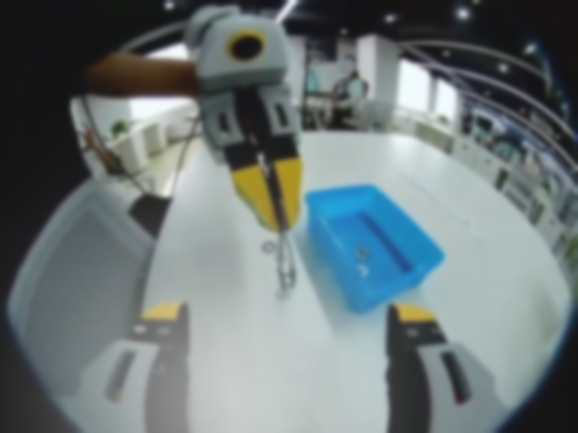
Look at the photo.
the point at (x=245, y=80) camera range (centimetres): 12.4
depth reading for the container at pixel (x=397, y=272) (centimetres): 21.3
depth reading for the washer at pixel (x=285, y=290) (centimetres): 20.0
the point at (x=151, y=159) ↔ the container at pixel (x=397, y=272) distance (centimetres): 413.8
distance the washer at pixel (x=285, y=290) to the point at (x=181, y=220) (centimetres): 22.2
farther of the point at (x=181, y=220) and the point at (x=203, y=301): point at (x=181, y=220)
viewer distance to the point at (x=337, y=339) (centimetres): 15.6
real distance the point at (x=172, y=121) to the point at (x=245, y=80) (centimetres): 464.6
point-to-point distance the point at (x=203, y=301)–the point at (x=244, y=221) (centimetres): 14.5
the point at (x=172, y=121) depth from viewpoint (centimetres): 329.3
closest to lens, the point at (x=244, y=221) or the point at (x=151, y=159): point at (x=244, y=221)
